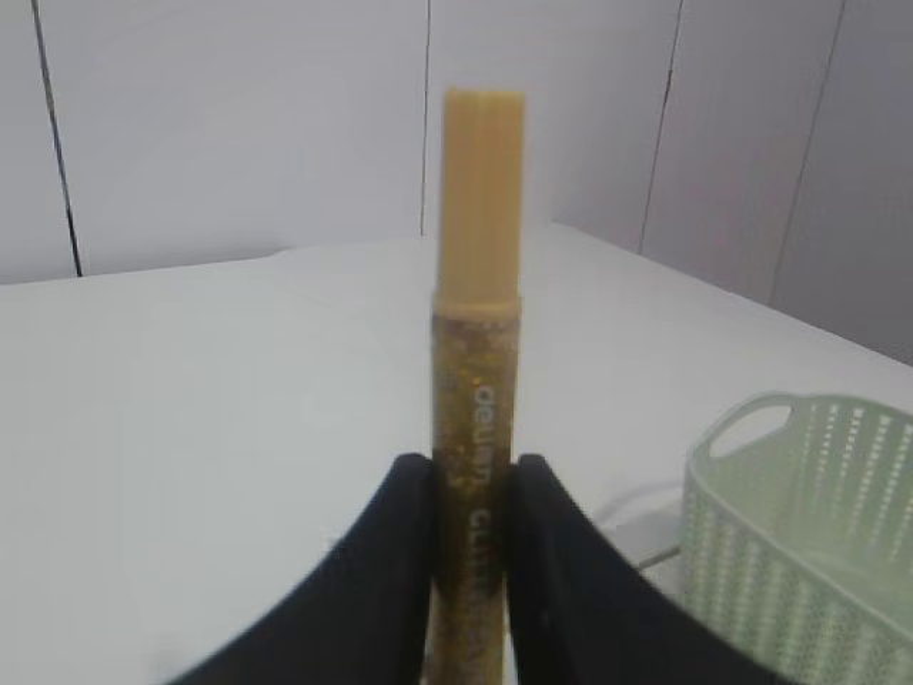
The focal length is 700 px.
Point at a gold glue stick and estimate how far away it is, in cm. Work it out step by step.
Location: (477, 298)
Endpoints: (433, 386), (514, 390)
Size in the image = √((514 - 433)² + (390 - 386)²) = 81 px
True size ≈ 1.2 cm
Distance from the camera = focal length × true size / size in the image = 700 × 1.2 / 81 = 10.4 cm
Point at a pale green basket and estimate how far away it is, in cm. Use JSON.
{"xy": [796, 534], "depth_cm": 38.6}
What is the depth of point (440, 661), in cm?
11.7
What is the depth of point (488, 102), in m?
0.095
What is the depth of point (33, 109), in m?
0.657
